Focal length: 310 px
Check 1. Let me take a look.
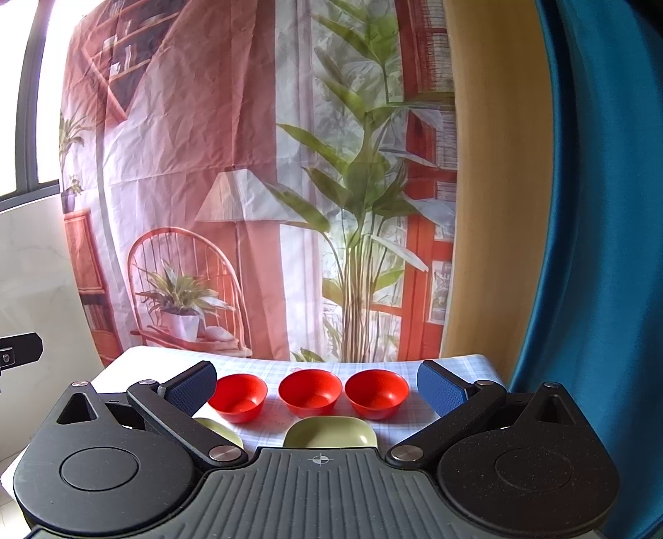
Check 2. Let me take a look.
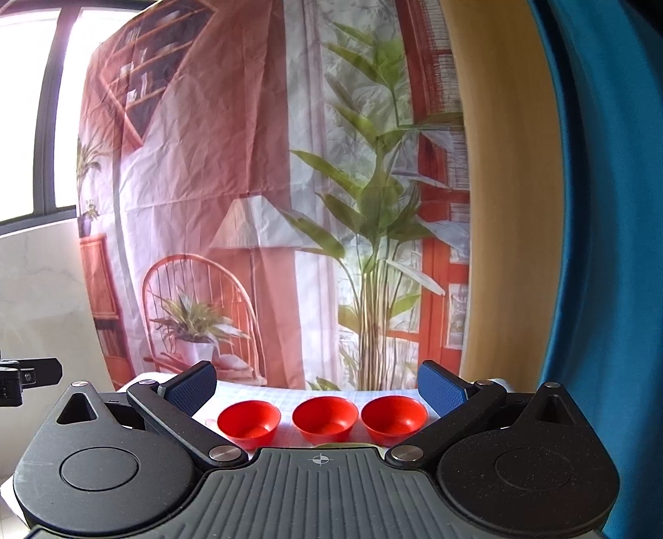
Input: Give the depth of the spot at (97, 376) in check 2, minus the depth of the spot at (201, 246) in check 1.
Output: 317 mm
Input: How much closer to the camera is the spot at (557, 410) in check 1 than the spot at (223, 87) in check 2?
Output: 589 mm
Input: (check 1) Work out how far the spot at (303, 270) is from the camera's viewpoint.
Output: 752 mm
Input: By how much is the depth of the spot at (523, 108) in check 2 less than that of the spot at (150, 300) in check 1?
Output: 369 mm
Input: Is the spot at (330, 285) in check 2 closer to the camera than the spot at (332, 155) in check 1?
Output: No
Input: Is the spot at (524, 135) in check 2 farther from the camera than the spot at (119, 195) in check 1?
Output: No
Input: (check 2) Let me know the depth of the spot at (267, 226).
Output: 726 mm
